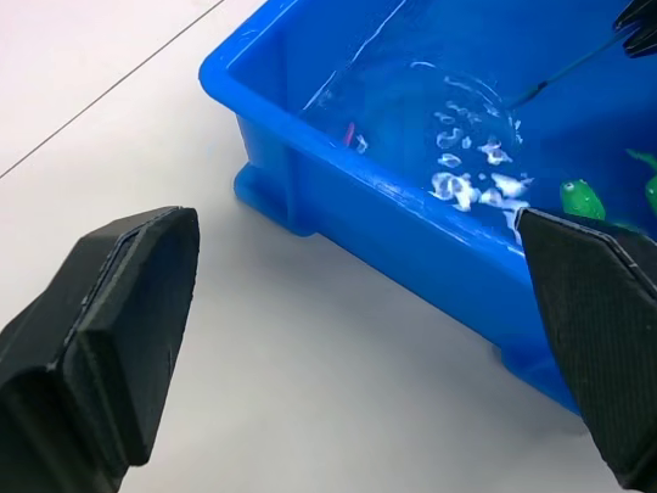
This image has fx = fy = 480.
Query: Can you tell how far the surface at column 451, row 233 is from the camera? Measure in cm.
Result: approx. 15.0 cm
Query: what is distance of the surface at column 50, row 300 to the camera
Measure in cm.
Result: approx. 6.0 cm
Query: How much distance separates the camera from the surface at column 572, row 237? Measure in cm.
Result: approx. 7.7 cm
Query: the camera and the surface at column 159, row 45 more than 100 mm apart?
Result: yep
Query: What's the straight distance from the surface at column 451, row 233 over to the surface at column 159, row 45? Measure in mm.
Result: approx. 237 mm
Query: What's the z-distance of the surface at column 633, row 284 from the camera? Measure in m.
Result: approx. 0.064 m
